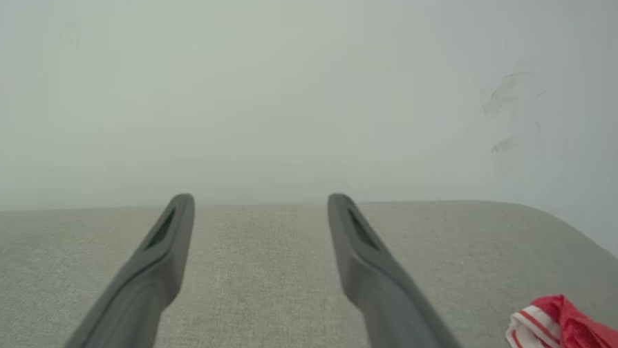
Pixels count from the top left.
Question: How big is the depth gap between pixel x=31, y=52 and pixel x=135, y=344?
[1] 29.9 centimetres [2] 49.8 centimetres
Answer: [2]

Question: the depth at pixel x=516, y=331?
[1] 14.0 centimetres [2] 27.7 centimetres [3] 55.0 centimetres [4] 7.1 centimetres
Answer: [2]

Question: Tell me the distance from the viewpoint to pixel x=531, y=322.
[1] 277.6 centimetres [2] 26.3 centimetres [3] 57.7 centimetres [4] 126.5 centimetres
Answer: [2]

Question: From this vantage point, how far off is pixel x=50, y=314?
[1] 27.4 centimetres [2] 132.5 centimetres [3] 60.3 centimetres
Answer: [1]

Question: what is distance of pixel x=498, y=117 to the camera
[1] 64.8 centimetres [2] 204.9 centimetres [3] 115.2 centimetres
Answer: [1]

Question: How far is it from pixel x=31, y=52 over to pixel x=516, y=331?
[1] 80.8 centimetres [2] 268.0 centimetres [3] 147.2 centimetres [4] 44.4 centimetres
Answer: [1]

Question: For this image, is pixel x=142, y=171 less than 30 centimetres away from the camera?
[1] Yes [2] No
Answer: [2]

